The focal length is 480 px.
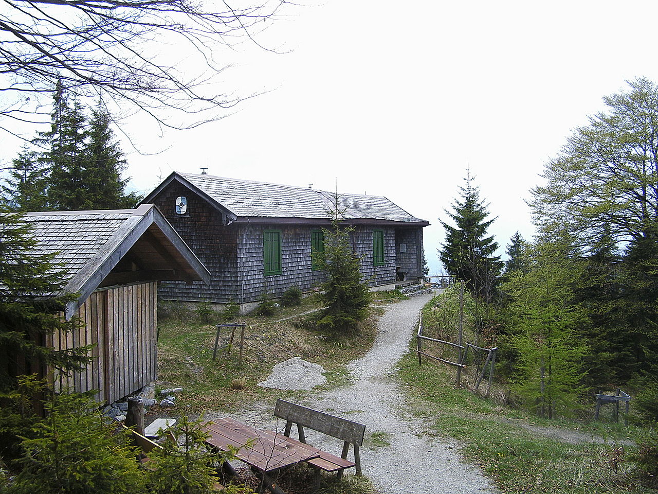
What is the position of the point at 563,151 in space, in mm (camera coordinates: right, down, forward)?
(11246, -4605, 22953)

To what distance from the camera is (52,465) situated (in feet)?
8.86

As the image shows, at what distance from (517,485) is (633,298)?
16810mm

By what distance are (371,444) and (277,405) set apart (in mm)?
2101

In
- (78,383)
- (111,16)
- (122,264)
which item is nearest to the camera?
(111,16)

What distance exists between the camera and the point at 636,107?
20.9 meters

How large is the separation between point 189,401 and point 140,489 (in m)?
6.76

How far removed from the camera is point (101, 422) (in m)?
3.27

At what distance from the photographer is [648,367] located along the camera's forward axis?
62.6ft

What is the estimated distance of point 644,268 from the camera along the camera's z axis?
1958cm

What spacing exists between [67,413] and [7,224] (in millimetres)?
2296

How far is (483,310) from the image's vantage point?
1758 cm

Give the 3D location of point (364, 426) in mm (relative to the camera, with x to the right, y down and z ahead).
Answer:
(403, 2054, 5465)

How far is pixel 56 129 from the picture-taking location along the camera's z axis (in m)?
13.1

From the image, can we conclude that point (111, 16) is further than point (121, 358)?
No

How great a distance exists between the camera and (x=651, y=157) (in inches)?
789

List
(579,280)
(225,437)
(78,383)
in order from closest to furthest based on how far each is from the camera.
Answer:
1. (225,437)
2. (78,383)
3. (579,280)

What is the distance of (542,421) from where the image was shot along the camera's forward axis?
10.1 metres

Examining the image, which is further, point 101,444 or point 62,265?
point 62,265

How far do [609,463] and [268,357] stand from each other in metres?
8.34

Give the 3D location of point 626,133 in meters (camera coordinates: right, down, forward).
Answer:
(12.79, -4.87, 20.55)

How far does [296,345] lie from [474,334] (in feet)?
24.1
